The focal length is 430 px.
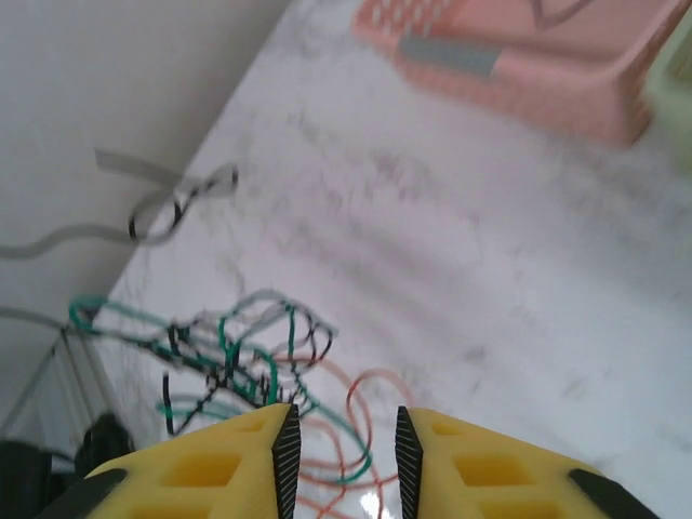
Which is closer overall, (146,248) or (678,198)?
(678,198)

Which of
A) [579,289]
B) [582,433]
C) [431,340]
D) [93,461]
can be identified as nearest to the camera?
[582,433]

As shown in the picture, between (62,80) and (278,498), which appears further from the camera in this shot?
(62,80)

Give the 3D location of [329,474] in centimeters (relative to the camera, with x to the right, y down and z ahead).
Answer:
(-1.2, 14.7, 29.6)

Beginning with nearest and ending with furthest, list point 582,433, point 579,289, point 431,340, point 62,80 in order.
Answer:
point 582,433 → point 579,289 → point 431,340 → point 62,80

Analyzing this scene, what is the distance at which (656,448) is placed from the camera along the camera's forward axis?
7.92 inches

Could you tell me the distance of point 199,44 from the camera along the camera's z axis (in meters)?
0.57

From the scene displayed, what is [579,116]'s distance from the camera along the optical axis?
9.56 inches

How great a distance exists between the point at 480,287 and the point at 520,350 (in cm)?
4.8

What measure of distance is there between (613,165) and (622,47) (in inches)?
3.30

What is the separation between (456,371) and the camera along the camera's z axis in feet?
0.88

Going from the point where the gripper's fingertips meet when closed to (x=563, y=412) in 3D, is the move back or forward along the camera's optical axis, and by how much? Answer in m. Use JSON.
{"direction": "forward", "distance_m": 0.135}

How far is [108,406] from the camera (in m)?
0.49

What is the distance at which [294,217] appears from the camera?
1.348 ft

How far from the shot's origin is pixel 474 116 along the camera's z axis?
328 mm

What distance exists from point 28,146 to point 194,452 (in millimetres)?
578

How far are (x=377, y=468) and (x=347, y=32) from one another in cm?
42.8

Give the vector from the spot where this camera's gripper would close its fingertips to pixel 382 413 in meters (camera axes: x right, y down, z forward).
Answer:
(0.024, 0.067, 0.196)

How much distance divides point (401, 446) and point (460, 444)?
0.02m

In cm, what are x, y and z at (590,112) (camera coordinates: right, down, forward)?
(13.3, -8.2, 23.1)

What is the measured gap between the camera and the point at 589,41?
287 mm

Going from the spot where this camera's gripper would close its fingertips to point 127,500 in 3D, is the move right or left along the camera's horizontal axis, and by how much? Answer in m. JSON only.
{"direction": "left", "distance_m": 0.030}

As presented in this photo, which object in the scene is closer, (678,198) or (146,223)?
(678,198)

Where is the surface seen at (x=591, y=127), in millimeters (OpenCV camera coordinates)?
(144, -80, 248)

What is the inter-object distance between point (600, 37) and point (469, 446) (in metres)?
0.32

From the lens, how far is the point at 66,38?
0.48m

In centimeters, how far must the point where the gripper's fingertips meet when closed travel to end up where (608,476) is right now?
18.6
